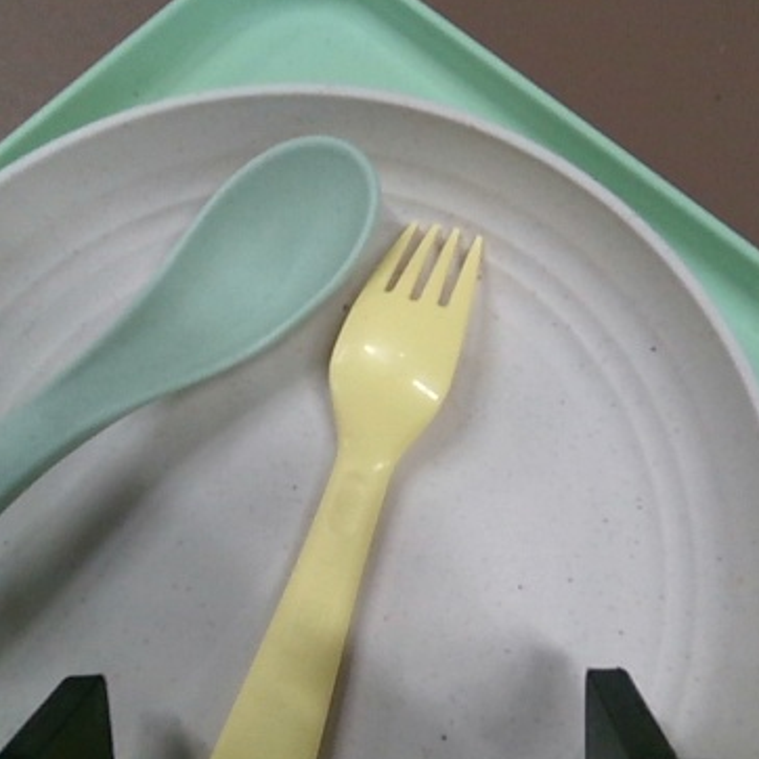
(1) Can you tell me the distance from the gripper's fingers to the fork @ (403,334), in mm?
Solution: Measured from the fingertips, the fork @ (403,334) is 76 mm away.
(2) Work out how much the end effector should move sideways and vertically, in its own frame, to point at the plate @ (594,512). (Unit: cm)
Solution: In the gripper's own frame, pointing the fingers straight at the plate @ (594,512) calls for a shift of 5.0 cm to the right and 3.8 cm up.
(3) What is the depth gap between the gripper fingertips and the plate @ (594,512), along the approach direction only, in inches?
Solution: The axial distance from the jaws to the plate @ (594,512) is 0.3 in.
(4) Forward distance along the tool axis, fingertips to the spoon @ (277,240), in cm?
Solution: The along-axis distance from the fingertips to the spoon @ (277,240) works out to 2.3 cm.
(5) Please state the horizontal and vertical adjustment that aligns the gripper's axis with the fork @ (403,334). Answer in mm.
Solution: Aligning the claw with the fork @ (403,334) in gripper coordinates takes 10 mm to the right and 74 mm up.
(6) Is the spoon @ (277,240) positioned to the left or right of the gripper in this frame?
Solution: To center on the spoon @ (277,240), the arm must translate left.
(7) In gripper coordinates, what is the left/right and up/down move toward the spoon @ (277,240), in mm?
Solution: The in-plane displacement from the gripper axis to the spoon @ (277,240) amounts to 17 mm to the left and 95 mm up.
